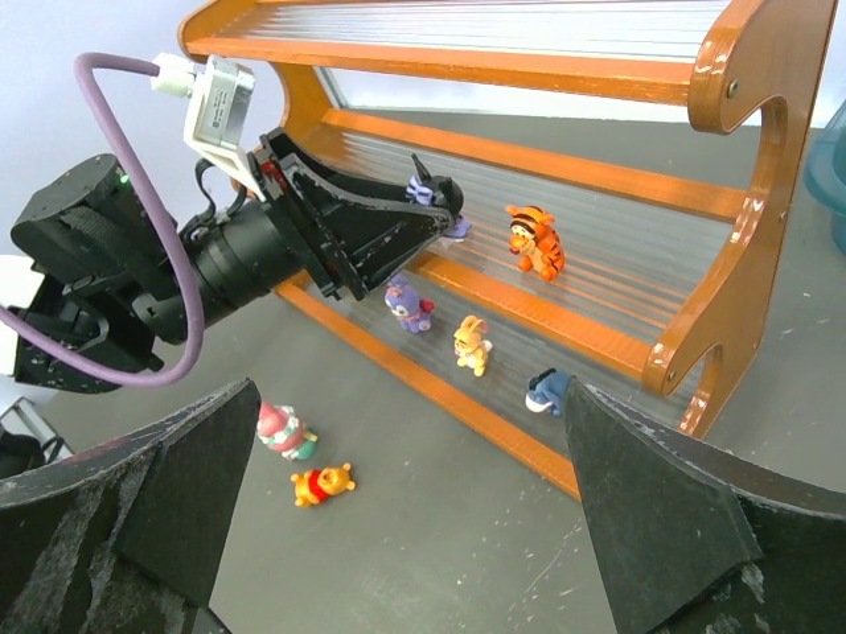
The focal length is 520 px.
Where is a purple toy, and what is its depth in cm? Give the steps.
Location: (413, 311)
Edges: (397, 318), (419, 295)
Apparent size = √((419 − 397)² + (318 − 295)²) = 32 px
Physical size ≈ 3.1 cm
Distance = focal length × physical size / apparent size = 520 × 3.1 / 32 = 50.4 cm
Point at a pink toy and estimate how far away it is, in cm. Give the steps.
Location: (283, 432)
Edges: (269, 446), (298, 417)
Apparent size = √((298 − 269)² + (446 − 417)²) = 41 px
Physical size ≈ 3.6 cm
Distance = focal length × physical size / apparent size = 520 × 3.6 / 41 = 45.7 cm
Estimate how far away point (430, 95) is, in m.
0.870
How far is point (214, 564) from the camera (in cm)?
11.9
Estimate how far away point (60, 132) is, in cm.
68.9
